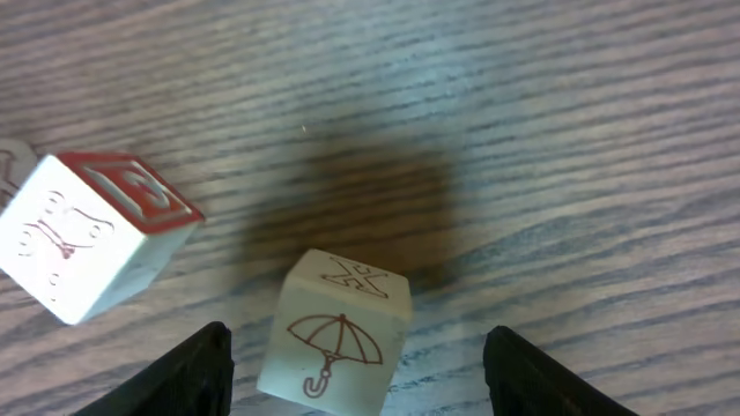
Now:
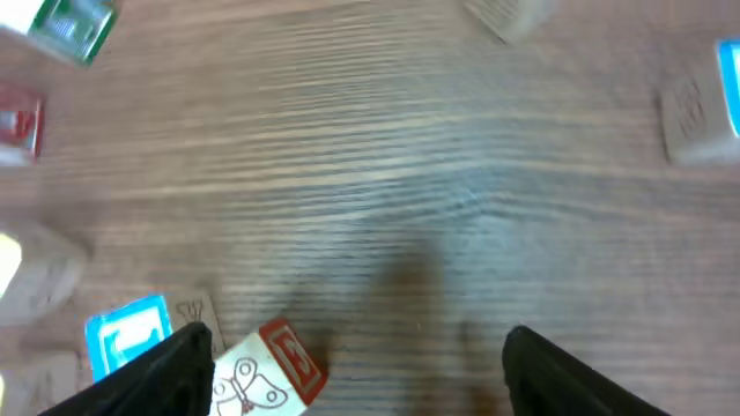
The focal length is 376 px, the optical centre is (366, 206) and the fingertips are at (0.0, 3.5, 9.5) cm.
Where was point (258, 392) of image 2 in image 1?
[76, 231]
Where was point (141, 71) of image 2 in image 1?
out of view
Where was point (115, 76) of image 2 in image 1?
out of view
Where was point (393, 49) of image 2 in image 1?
out of view
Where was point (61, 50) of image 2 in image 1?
out of view
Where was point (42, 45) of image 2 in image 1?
out of view
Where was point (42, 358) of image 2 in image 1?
out of view
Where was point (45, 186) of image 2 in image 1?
out of view
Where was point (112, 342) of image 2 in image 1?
out of view
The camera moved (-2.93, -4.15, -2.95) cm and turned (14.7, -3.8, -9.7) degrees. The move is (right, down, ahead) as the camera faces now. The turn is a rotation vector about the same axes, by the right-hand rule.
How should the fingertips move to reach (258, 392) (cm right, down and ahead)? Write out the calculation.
In image 1: (76, 231)
Lens distortion: small
With the camera's turn undone = (76, 231) rotated by (-14.7, 3.8, 9.7) degrees = (97, 280)
Shift in x = 97 - 258 = -161 px
Pixels from centre = 97 - 366 = -269 px
Depth = (focal length * move right - pixels from centre * move ahead) / shift = (376 * (-2.93) - (-269) * (-2.95)) / (-161) = (-1101.68 - 793.55) / (-161) = -1895.23 / (-161) = 11.8 cm
Right of the camera = (x - centre x) * depth / focal length = (258 - 366) * 11.8 / 376 = -3.4 cm
Down from the camera = (y - centre y) * depth / focal length = (392 - 206) * 11.8 / 376 = 5.8 cm
Offset = (right, down, depth) - fingertips = (-3.4, 5.8, 11.8) - (0.0, 3.5, 9.5) = (-3.4, 2.3, 2.3) cm
Between the fingers? no
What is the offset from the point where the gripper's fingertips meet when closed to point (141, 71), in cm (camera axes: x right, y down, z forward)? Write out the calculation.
In image 1: out of view, so can't triangulate
Estimated depth: about 17.7 cm
Right of the camera: about -10.7 cm
Down from the camera: about -6.5 cm
Offset = (right, down, depth) - fingertips = (-10.7, -6.5, 17.7) - (0.0, 3.5, 9.5) = (-10.7, -10.0, 8.2) cm
Between the fingers? no
